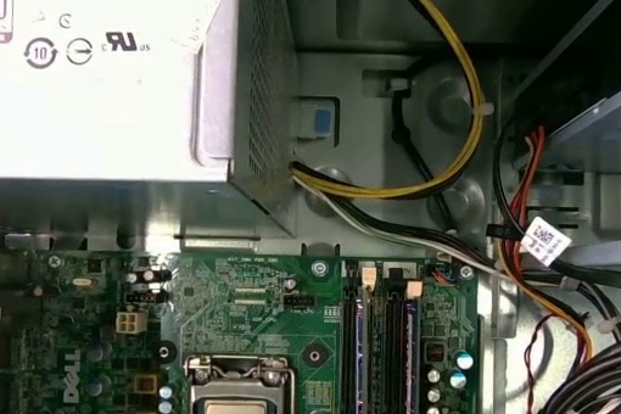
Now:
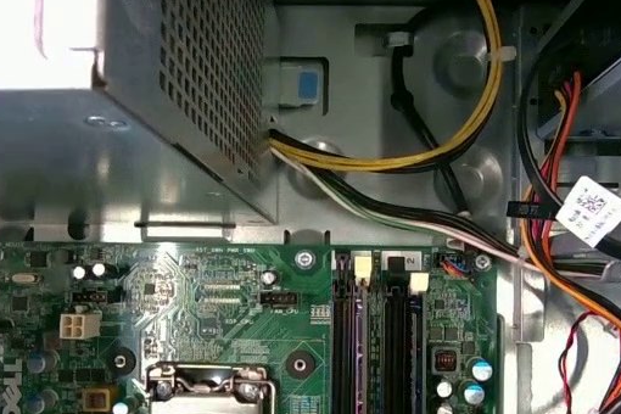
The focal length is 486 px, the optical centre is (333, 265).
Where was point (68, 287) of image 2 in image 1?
[120, 290]
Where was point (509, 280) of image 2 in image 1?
[488, 287]
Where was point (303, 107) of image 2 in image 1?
[318, 139]
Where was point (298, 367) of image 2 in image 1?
[313, 357]
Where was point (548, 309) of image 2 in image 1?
[520, 311]
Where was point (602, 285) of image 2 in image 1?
[561, 292]
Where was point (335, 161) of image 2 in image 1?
[347, 189]
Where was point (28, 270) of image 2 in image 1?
[85, 275]
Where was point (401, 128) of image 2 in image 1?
[400, 158]
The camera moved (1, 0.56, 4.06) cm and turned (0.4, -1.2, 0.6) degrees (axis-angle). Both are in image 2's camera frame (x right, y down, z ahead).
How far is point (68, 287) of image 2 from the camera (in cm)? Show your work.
In image 1: (120, 290)
Lens distortion: small
Without the rotation = (120, 290) rotated by (-0.4, 1.2, -0.6) degrees = (132, 295)
Shift in x = 132 - 68 = 64 px
Pixels from centre = 132 - 333 = -201 px
Depth = (focal length × move right - pixels from centre × move ahead) / shift = (486 × 1 - (-201) × 4.06) / 64 = (486 - (-816.06)) / 64 = 1302.06 / 64 = 20.3 cm
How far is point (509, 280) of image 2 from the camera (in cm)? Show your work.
In image 1: (488, 287)
Lens distortion: small
Without the rotation = (488, 287) rotated by (-0.4, 1.2, -0.6) degrees = (500, 289)
Shift in x = 500 - 509 = -9 px, too small to triangulate
Estimated depth ≈ 20.2 cm
